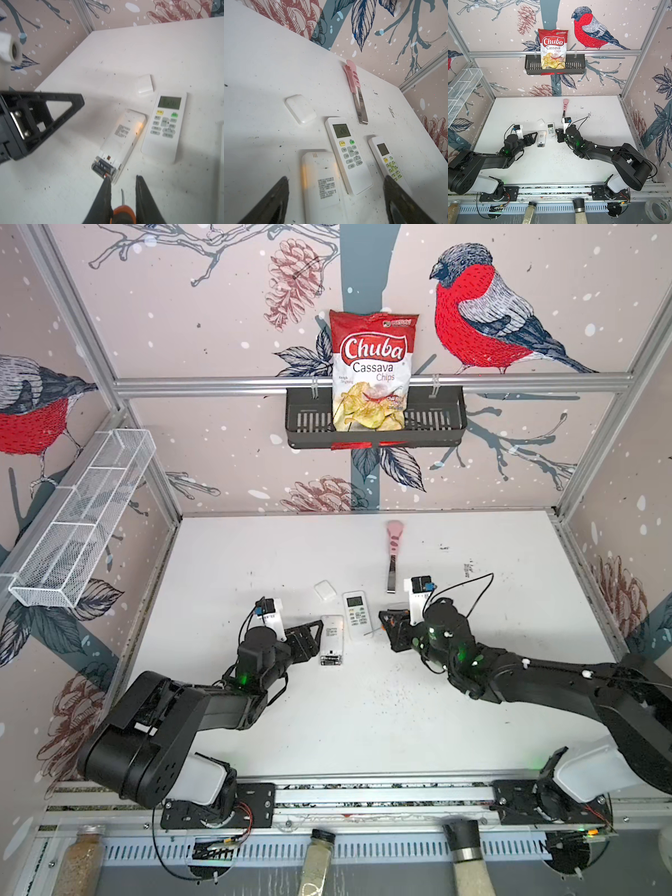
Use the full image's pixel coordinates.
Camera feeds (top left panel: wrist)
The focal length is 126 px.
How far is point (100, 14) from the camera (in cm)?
60.5
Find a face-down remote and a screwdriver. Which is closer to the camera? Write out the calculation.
Face-down remote: at (124, 133), depth ≈ 23.0 cm
Screwdriver: at (123, 212), depth ≈ 7.3 cm
Depths: 7.3 < 23.0
Answer: screwdriver
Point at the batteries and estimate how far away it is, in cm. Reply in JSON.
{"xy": [102, 168], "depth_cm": 21.2}
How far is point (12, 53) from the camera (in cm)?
16.4
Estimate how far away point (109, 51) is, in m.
0.47
